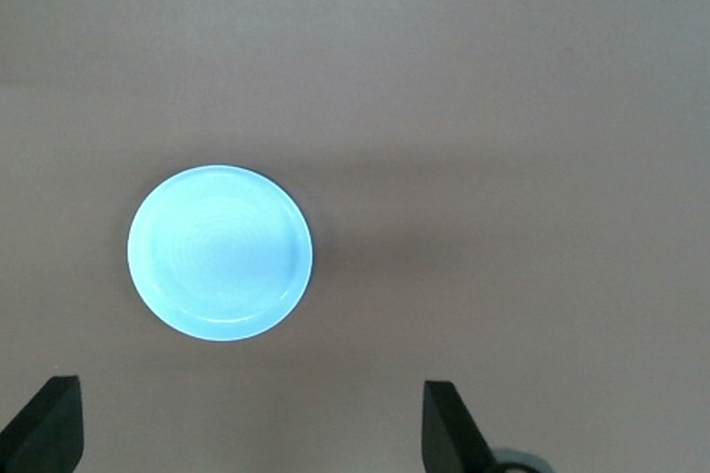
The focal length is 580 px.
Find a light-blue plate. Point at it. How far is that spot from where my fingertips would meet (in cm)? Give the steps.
Where the fingertips would meet: at (258, 395), depth ~ 16.4 cm
Light-blue plate: at (221, 245), depth ~ 59.8 cm
Ahead = object depth - fingertip depth = 59.8 - 16.4 = 43.4 cm
Right of the fingertips ~ -6.6 cm
Down from the fingertips ~ 0.3 cm
Straight-line distance = sqrt(ahead**2 + right**2 + down**2) = sqrt(43.4**2 + (-6.6)**2 + 0.3**2) = 43.9 cm
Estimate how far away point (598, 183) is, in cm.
58.5
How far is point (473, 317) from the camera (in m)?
0.616
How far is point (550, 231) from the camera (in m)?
0.596
